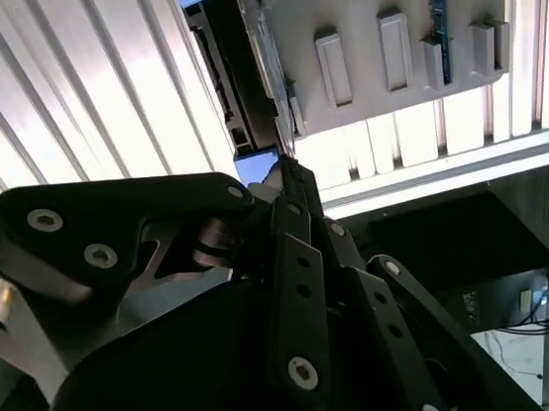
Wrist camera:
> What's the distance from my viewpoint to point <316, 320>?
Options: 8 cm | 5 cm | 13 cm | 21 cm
8 cm
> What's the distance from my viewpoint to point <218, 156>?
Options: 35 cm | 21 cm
35 cm
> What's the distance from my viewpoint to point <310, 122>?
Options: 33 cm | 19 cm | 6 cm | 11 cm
33 cm
